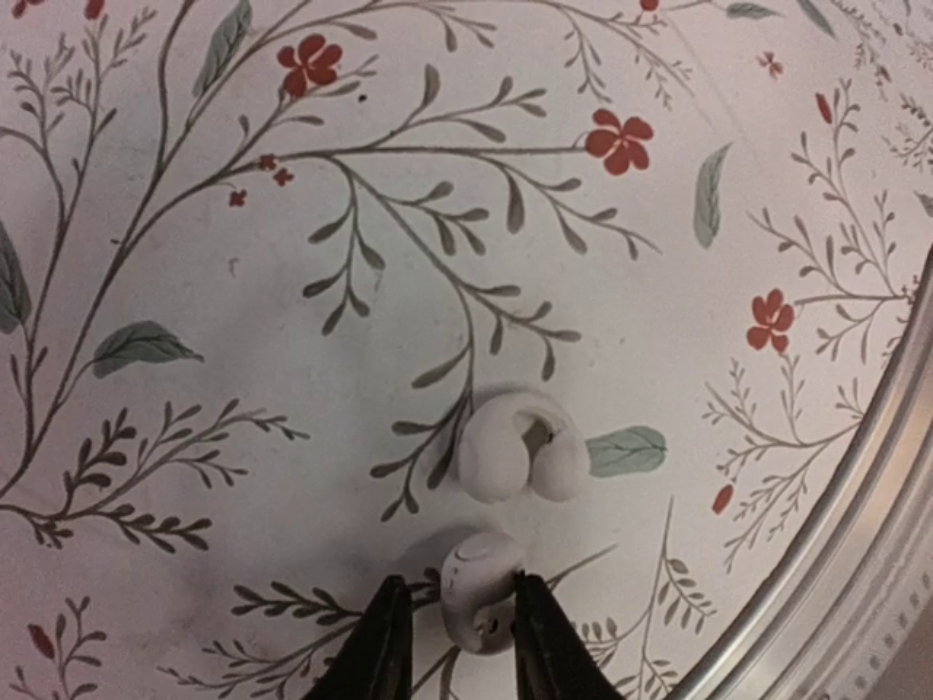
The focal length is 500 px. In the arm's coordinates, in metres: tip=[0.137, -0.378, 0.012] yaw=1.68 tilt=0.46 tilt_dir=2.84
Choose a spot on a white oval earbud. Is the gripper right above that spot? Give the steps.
White oval earbud: pixel (497, 465)
Going straight down, the gripper lands at: (461, 589)
Offset right in the picture ≈ 0.005 m
Offset up in the picture ≈ 0.030 m
Picture right, in the arm's axes = (cos(yaw), sin(yaw)) = (cos(1.68), sin(1.68)) = (-0.109, 0.994)
Picture up, in the arm's axes = (-sin(yaw), cos(yaw)) = (-0.994, -0.109)
Move = offset right × picture right + offset up × picture up = 0.005 × (-0.109, 0.994) + 0.030 × (-0.994, -0.109) = (-0.030, 0.002) m
Target = tip + move = (0.137, -0.378) + (-0.030, 0.002) = (0.107, -0.376) m
Length of the move = √((-0.030)² + 0.002²) = 0.030 m
Lined up (within 0.02 m)? 0.030 ≥ 0.02, so no
